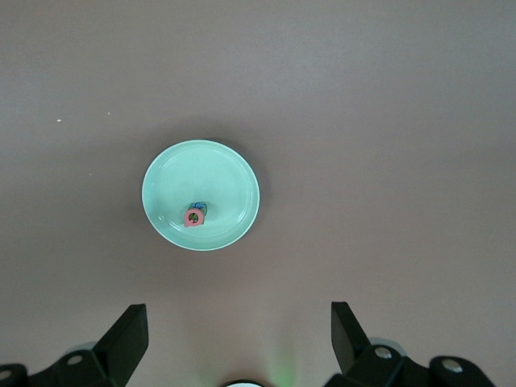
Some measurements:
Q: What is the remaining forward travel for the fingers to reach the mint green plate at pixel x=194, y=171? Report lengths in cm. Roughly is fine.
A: Around 38 cm forward.
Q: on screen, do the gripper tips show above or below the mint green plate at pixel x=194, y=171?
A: In the camera image, the gripper tips are below the mint green plate at pixel x=194, y=171.
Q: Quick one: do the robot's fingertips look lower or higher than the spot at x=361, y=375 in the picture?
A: The robot's fingertips are higher in the picture.
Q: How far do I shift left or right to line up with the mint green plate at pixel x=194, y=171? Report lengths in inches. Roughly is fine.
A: Probably 4 in left.
